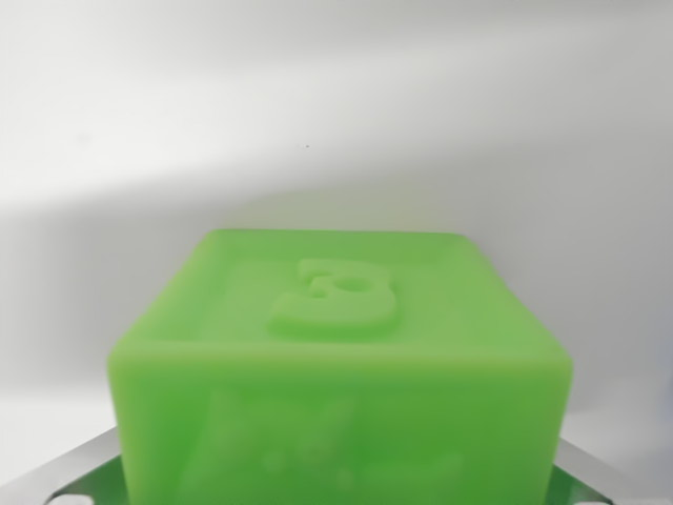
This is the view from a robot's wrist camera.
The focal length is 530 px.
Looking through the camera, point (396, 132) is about 10.6 cm away.
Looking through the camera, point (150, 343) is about 7.0 cm away.
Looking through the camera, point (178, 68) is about 10.3 cm away.
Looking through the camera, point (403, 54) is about 10.2 cm away.
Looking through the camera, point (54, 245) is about 11.4 cm away.
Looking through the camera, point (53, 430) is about 12.7 cm away.
